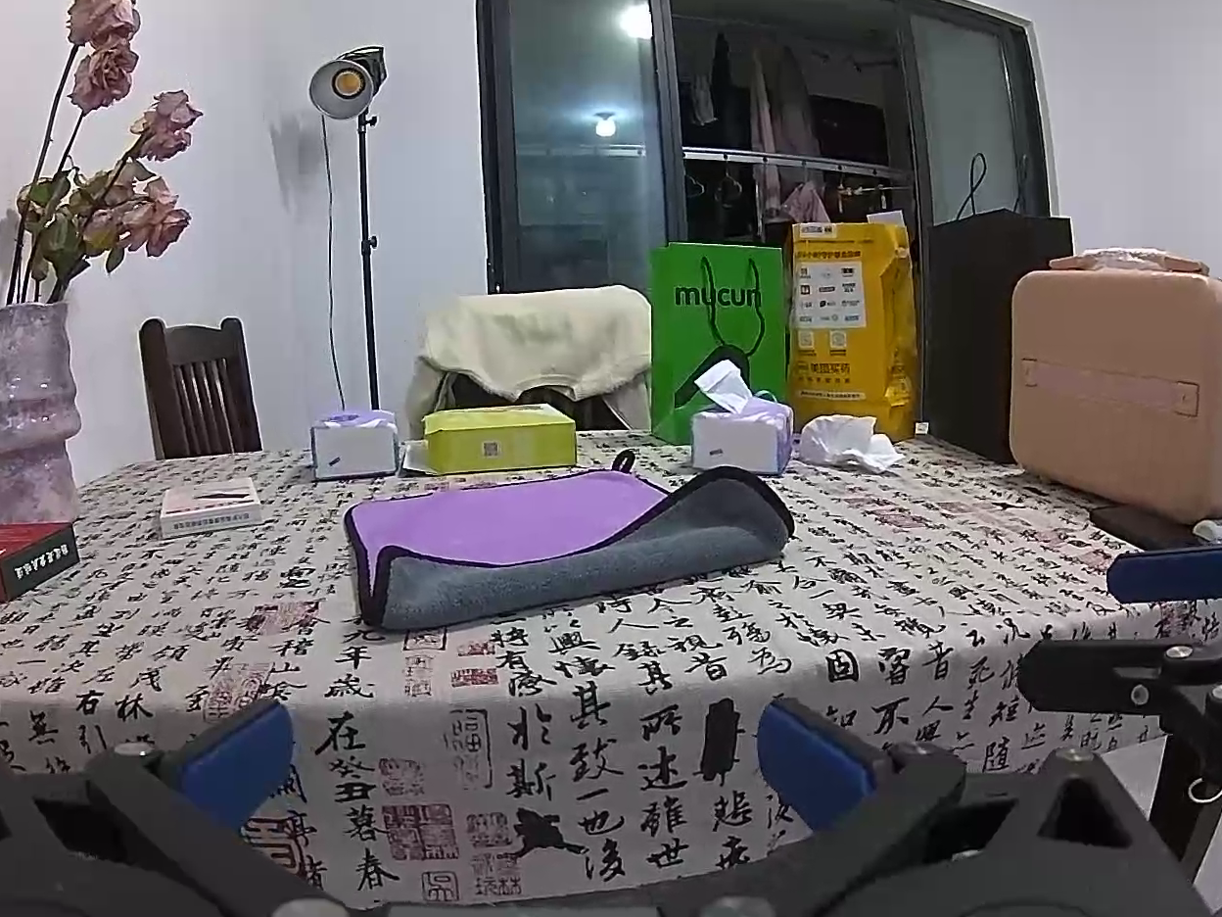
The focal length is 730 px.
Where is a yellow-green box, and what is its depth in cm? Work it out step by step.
Position in the image: (473, 440)
Endpoints: (427, 442), (575, 434)
Apparent span = √((575 − 427)² + (442 − 434)²) = 148 px
Physical span ≈ 16.8 cm
Distance = focal length × physical span ÷ apparent span = 730 × 16.8 ÷ 148 = 82.9 cm
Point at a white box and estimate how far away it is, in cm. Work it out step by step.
Position in the image: (353, 444)
Endpoints: (312, 447), (397, 441)
Apparent span = √((397 − 312)² + (447 − 441)²) = 85 px
Physical span ≈ 10.0 cm
Distance = focal length × physical span ÷ apparent span = 730 × 10.0 ÷ 85 = 85.9 cm
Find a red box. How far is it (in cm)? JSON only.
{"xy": [0, 563], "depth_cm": 44.8}
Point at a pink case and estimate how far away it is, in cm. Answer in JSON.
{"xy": [1143, 373], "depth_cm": 48.1}
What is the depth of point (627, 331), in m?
1.77
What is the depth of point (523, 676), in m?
0.34
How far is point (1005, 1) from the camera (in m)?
2.02
